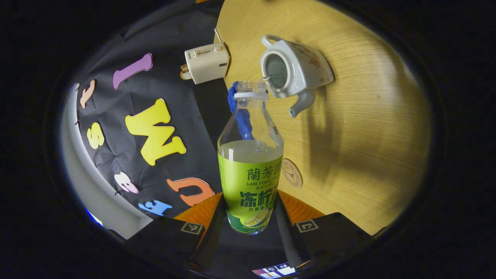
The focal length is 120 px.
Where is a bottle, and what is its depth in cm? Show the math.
Position in the image: (250, 143)
Edges: (218, 156), (281, 159)
Size in pixels = √((281 − 218)² + (159 − 156)²) = 63 px
True size ≈ 5.2 cm
Distance from the camera = focal length × true size ÷ size in pixels = 120 × 5.2 ÷ 63 = 9.9 cm
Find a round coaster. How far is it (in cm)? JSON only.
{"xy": [290, 171], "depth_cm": 31.7}
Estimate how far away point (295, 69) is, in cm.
8.1
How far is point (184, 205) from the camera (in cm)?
67.4
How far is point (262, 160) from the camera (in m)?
0.091
